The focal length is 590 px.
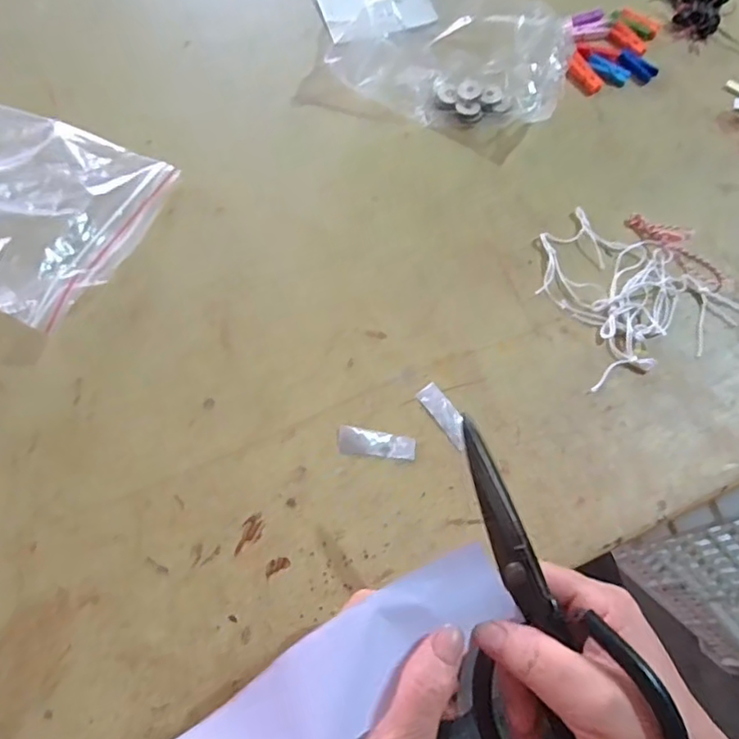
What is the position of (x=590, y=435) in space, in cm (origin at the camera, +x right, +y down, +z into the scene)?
(14.1, 4.2, 36.2)

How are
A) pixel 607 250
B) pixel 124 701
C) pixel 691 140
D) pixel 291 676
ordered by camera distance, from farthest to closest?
pixel 691 140, pixel 607 250, pixel 124 701, pixel 291 676

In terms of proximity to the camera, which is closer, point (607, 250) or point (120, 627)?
point (120, 627)

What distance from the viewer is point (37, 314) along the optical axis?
366mm

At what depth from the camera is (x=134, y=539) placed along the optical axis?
337 millimetres

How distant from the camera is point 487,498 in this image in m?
0.265

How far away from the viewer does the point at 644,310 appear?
39.9cm

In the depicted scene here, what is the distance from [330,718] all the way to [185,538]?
146mm

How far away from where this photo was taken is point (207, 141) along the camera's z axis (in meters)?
0.461

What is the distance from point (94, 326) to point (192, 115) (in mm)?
185

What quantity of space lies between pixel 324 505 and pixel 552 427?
15.1 centimetres

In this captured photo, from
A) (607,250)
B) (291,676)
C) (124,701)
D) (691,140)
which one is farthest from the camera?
(691,140)

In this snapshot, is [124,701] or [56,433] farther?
[56,433]

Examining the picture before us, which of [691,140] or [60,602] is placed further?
[691,140]

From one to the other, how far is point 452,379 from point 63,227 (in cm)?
25.9

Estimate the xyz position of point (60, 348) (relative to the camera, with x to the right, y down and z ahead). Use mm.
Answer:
(-195, -11, 389)

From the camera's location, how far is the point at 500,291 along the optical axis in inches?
16.10

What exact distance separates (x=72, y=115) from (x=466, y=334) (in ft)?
1.083

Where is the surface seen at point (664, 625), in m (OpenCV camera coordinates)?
(0.540, 0.467, 0.995)

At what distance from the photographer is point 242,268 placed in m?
0.415

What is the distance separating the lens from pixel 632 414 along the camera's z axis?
367 mm

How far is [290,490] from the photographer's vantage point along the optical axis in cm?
34.9

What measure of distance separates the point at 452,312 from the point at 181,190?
0.211 meters
